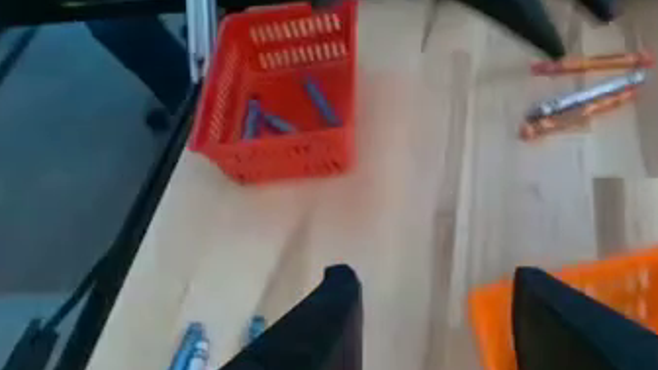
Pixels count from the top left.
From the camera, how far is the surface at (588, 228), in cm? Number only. 38.6
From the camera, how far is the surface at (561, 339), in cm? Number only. 8.0
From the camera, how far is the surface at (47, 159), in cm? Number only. 192.7
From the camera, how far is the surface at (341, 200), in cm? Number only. 45.2
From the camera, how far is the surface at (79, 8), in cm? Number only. 69.7
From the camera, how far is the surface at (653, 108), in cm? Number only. 43.1
